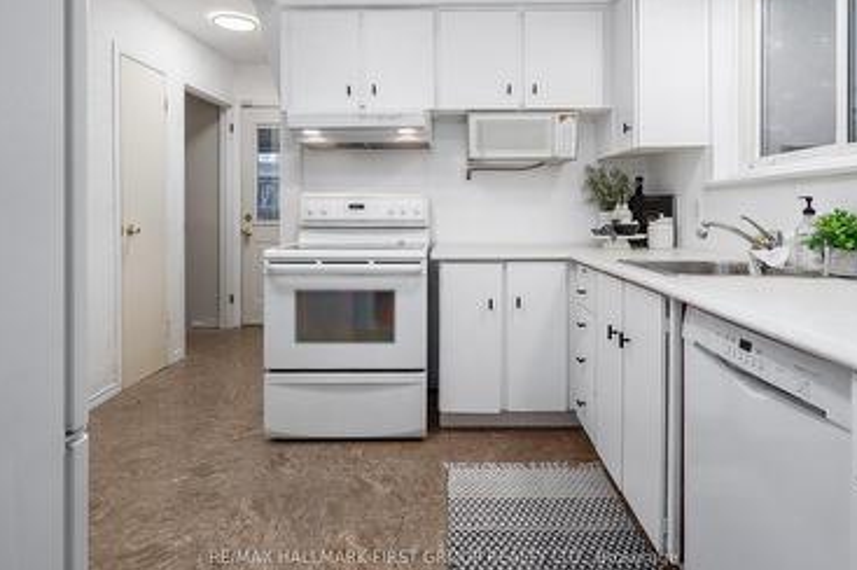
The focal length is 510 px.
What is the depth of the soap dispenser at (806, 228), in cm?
166.4
